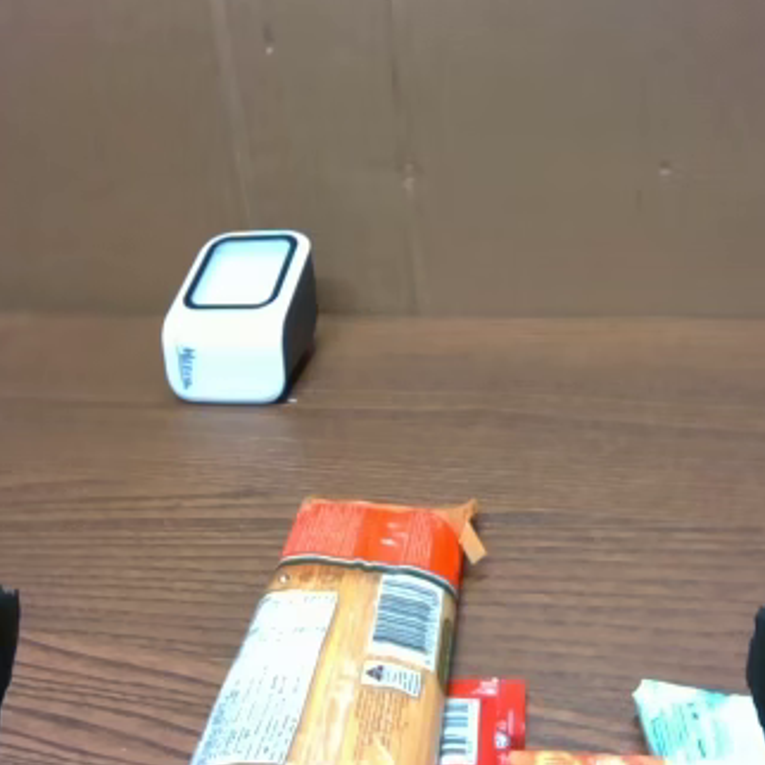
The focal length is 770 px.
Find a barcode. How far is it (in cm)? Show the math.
Position in the image: (405, 633)
Edge pixels: (375, 615), (438, 625)
Size in pixels = √((438 − 375)² + (625 − 615)²) = 64 px
Physical size ≈ 2.6 cm
Depth = focal length × physical size ÷ size in pixels = 770 × 2.6 ÷ 64 = 31.3 cm
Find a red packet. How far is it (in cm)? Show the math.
Position in the image: (483, 704)
Edge pixels: (443, 729), (523, 729)
Size in pixels = 523 − 443 = 80 px
Physical size ≈ 3.0 cm
Depth = focal length × physical size ÷ size in pixels = 770 × 3.0 ÷ 80 = 28.9 cm
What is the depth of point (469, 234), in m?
0.616
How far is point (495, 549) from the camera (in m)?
0.379
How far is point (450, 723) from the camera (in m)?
0.283
